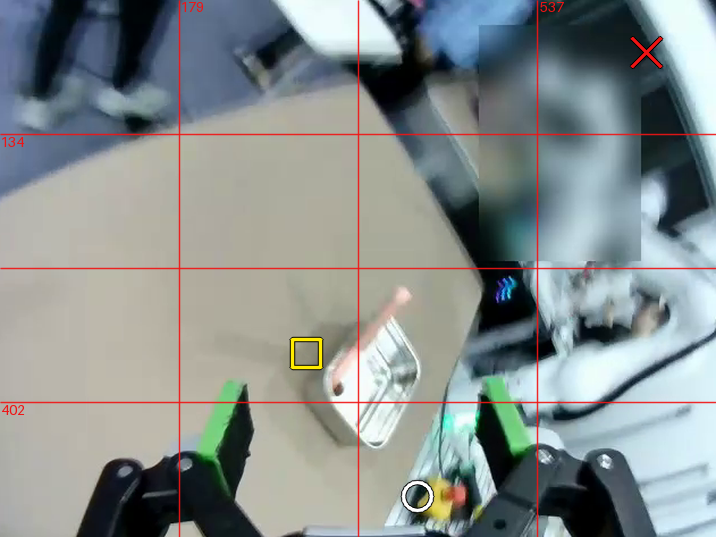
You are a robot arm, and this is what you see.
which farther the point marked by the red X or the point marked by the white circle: The point marked by the red X
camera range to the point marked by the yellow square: 525 millimeters
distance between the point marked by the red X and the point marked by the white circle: 4282 millimeters
